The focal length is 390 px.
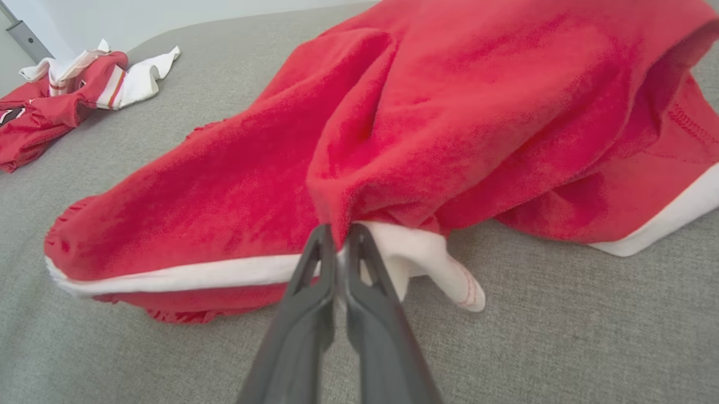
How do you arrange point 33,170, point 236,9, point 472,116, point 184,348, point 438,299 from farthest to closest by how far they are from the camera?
point 236,9, point 33,170, point 184,348, point 438,299, point 472,116

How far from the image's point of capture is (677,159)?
15.2 centimetres

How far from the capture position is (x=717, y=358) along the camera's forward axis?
0.121 m

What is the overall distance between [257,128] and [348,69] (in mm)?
39

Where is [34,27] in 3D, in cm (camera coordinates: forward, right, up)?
(88.3, -77.3, 41.6)

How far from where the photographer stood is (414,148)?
10.5 cm

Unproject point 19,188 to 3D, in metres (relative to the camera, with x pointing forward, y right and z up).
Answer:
(0.338, -0.305, 0.012)

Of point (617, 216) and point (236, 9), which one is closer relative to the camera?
point (617, 216)

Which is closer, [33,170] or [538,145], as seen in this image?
[538,145]

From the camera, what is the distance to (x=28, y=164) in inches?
14.29

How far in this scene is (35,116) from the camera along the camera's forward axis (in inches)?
14.44

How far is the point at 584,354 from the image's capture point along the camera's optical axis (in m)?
0.134

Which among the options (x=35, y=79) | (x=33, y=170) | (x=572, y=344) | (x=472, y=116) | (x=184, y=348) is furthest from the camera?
(x=35, y=79)

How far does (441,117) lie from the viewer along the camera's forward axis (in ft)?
0.353

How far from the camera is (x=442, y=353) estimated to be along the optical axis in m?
0.149

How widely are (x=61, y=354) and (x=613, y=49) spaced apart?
0.934 ft

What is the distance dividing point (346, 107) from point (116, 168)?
0.251 m

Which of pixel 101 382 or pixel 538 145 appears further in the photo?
pixel 101 382

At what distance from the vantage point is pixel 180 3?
707 millimetres

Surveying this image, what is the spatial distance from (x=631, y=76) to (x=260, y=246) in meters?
0.128

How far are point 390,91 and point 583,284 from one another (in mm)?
102

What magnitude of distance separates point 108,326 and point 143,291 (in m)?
0.094

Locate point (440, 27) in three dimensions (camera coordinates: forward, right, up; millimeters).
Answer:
(133, 28, 60)
